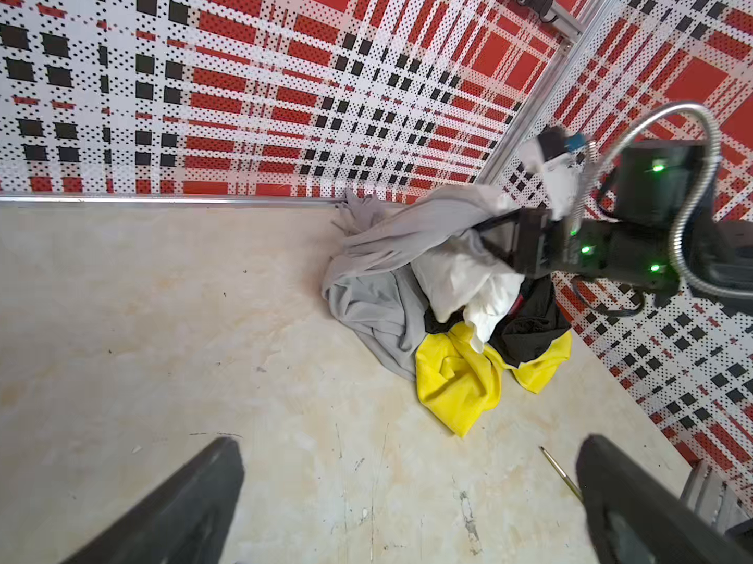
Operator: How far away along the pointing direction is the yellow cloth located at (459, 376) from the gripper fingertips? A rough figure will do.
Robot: 32 cm
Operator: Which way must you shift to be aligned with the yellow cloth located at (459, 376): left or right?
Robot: right
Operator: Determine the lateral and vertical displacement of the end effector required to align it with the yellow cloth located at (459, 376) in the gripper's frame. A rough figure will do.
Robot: 8 cm to the right; 28 cm down
